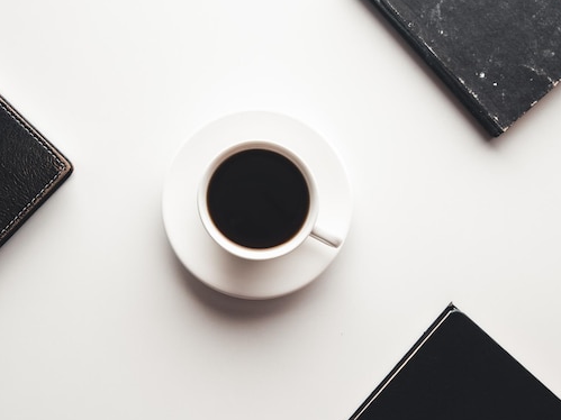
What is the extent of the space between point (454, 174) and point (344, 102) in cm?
16

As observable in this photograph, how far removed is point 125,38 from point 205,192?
240mm

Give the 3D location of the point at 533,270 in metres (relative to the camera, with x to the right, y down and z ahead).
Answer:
(0.31, 0.07, 0.74)

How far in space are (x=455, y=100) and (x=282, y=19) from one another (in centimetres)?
23

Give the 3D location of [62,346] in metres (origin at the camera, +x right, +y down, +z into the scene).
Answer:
(-0.27, 0.17, 0.71)

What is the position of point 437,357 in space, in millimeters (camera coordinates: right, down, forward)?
(184, 174, 694)

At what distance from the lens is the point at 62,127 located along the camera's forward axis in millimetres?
705

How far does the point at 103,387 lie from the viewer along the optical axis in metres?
0.71

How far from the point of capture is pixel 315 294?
2.34 ft

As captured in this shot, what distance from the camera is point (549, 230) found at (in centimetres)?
74

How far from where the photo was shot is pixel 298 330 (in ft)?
2.34

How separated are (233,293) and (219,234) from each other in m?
0.08

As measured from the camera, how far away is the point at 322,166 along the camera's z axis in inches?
26.3

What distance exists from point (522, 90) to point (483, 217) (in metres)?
0.16

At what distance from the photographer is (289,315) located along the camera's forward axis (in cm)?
71

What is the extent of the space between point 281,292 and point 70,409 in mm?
302

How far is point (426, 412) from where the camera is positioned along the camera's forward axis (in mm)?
695

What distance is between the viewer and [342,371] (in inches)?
28.2
